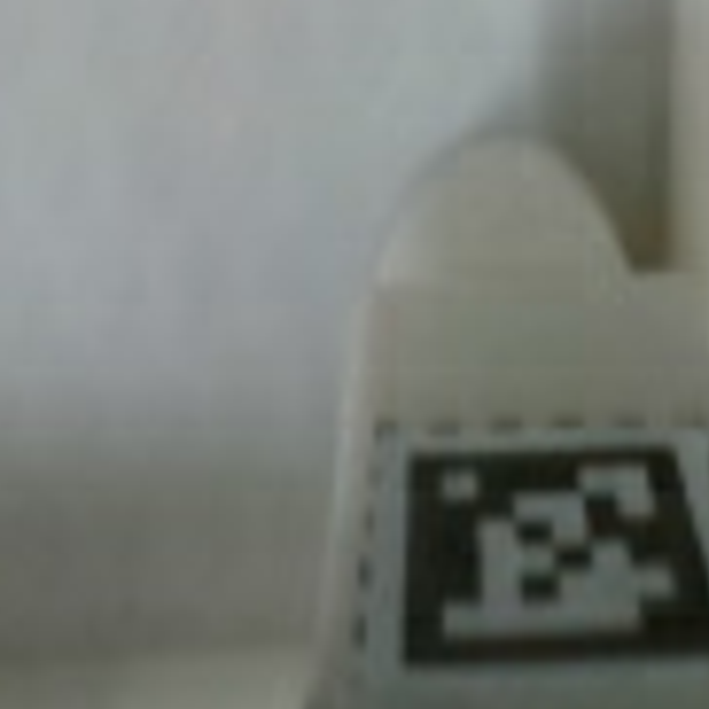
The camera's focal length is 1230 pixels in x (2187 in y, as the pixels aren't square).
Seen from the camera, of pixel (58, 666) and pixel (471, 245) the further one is pixel (58, 666).
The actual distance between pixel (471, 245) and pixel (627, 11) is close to 1 inch.
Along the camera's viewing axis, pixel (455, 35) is 6 inches out.
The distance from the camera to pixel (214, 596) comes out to 6 inches.
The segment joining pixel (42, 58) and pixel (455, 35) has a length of 2 inches.
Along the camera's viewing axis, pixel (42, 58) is 6 inches out.
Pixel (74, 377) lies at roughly 6 inches from the camera.
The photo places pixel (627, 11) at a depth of 6 inches.
